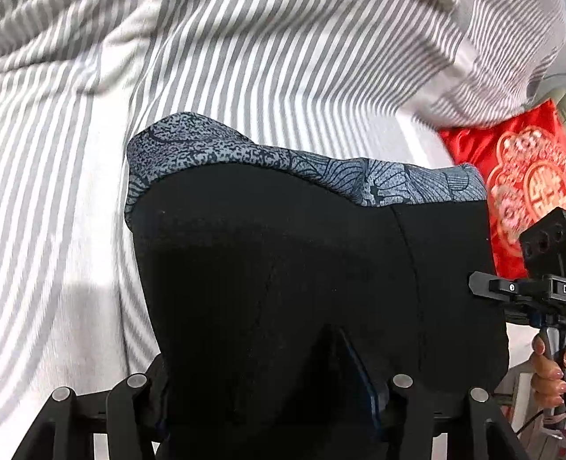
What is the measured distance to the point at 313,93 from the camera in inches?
11.51

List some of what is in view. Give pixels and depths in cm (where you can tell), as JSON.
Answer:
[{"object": "blue-grey patterned waistband", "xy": [312, 167]}, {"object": "black pants", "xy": [290, 273]}, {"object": "grey-and-white striped sheet", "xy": [47, 220], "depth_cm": 14.6}, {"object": "red embroidered pillow", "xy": [533, 184]}]

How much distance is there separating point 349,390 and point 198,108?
25.4 centimetres

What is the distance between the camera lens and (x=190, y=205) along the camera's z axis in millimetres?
109

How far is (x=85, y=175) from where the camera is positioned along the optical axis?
178mm

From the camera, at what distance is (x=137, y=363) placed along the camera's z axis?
156 mm

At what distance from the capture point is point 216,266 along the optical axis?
4.07 inches

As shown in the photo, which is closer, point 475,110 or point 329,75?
point 329,75

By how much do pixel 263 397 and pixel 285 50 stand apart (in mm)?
311

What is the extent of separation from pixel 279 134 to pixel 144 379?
24.2 cm

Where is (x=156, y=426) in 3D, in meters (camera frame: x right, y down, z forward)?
(-0.035, 0.054, 0.055)

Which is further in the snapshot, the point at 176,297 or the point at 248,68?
the point at 248,68

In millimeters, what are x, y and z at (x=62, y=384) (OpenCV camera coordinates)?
(-149, 100, 116)

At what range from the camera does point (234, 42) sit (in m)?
0.23

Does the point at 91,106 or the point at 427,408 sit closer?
the point at 427,408

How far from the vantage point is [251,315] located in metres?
0.10

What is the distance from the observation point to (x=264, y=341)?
0.10 m

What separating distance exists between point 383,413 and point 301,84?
0.31 metres
